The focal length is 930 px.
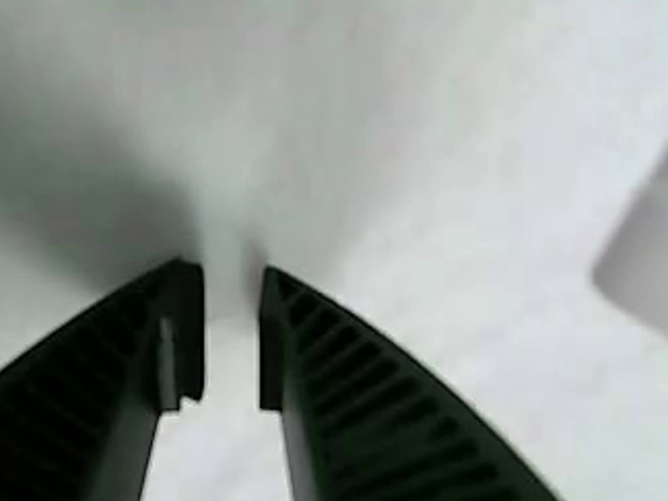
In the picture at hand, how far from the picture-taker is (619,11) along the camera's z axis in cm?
12.8

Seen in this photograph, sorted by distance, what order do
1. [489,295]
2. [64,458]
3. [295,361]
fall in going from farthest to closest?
[489,295]
[295,361]
[64,458]

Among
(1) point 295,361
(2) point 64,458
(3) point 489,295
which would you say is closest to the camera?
(2) point 64,458

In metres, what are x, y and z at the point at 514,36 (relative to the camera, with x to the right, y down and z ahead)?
(0.024, -0.029, 0.126)

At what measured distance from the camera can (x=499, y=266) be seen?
0.473ft

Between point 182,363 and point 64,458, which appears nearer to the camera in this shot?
point 64,458

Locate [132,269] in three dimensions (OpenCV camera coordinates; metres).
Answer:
(-0.029, 0.003, 0.133)

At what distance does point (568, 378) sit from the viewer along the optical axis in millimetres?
156

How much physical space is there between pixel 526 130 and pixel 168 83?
0.167 feet

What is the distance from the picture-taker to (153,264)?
0.435ft

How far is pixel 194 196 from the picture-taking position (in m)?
0.129

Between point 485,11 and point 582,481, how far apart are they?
0.277 feet

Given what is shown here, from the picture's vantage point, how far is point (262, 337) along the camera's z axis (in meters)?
0.126

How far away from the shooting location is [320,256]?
13.7cm

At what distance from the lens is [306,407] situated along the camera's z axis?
0.351 feet

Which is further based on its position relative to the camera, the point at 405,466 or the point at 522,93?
the point at 522,93

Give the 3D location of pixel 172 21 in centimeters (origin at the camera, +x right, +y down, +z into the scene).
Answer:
(-2.1, -3.0, 11.7)

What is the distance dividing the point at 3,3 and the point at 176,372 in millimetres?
52

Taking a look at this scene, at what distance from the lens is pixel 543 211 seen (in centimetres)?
14.0

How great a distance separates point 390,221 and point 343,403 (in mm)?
37

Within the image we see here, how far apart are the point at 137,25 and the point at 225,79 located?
1.4cm

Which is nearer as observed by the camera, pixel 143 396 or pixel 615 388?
pixel 143 396
